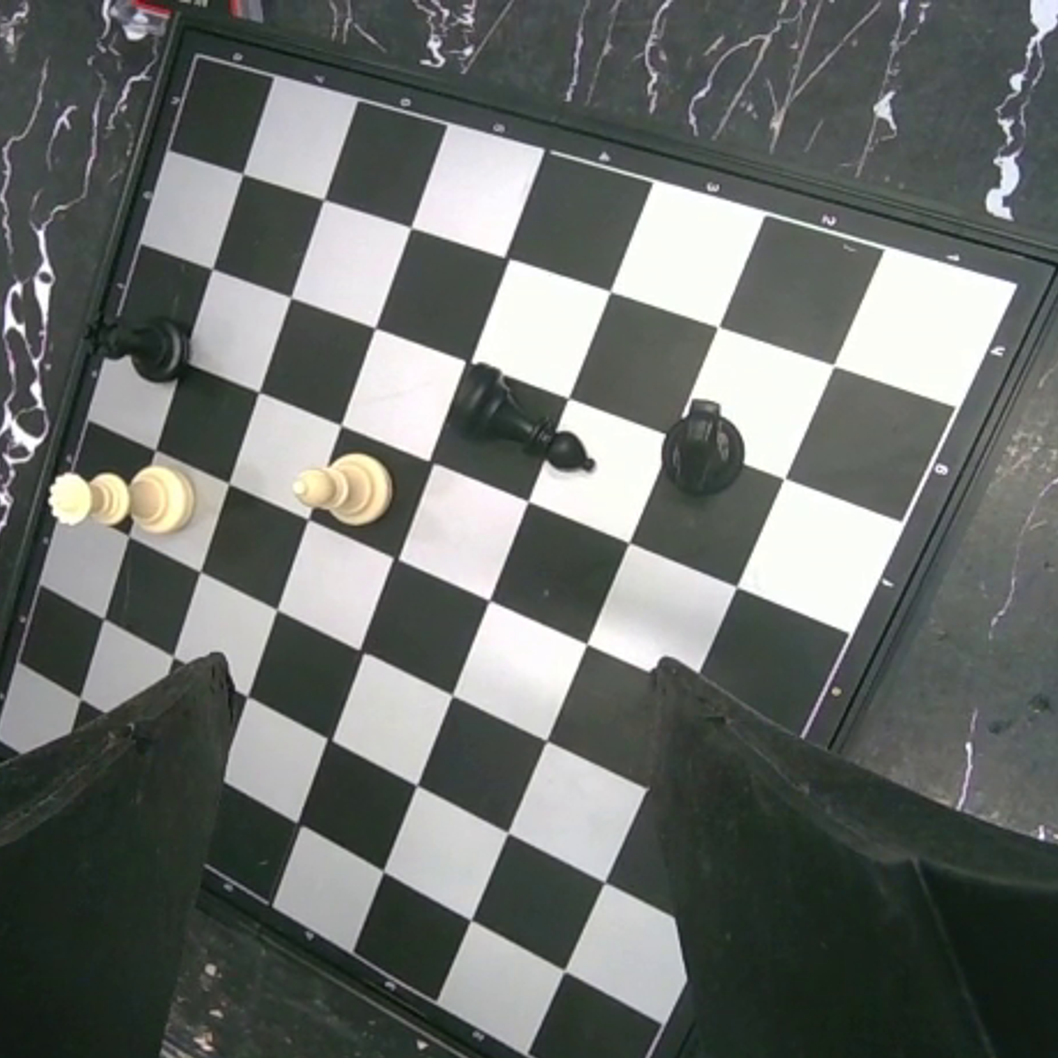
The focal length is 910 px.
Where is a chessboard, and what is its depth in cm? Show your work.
Location: (360, 231)
Edge pixels: (383, 990), (624, 134)
Size in the image = √((624 - 383)² + (990 - 134)²) = 889 px
Actual size ≈ 30.4 cm
Distance = focal length · actual size / size in the image = 910 · 30.4 / 889 = 31.1 cm
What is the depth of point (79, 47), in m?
0.37
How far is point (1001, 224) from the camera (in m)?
0.25
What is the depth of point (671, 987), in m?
0.29
